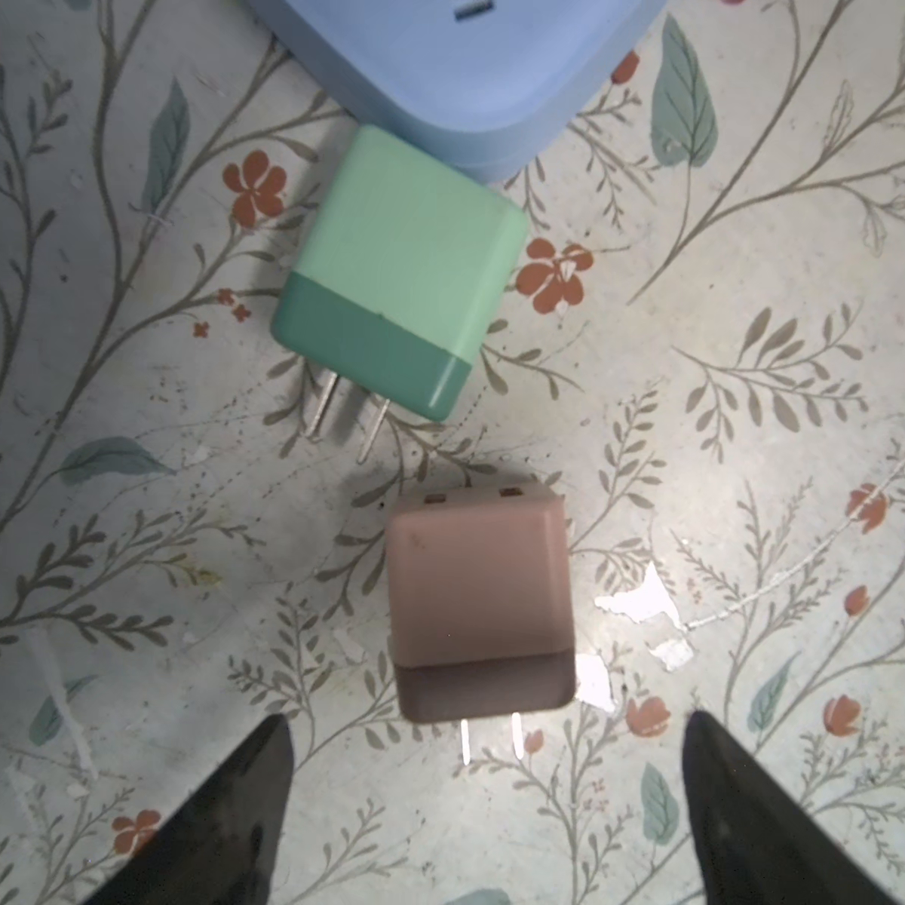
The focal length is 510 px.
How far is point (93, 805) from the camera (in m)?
0.138
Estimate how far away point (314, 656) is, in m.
0.137
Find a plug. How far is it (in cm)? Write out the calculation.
Pixel: (391, 293)
Endpoints: (296, 259), (479, 349)
Span in pixels = √((479 - 296)² + (349 - 259)²) = 204 px
Actual span ≈ 4.0 cm
Depth = focal length × actual span / span in pixels = 510 × 4.0 / 204 = 10.0 cm
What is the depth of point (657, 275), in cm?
13.0
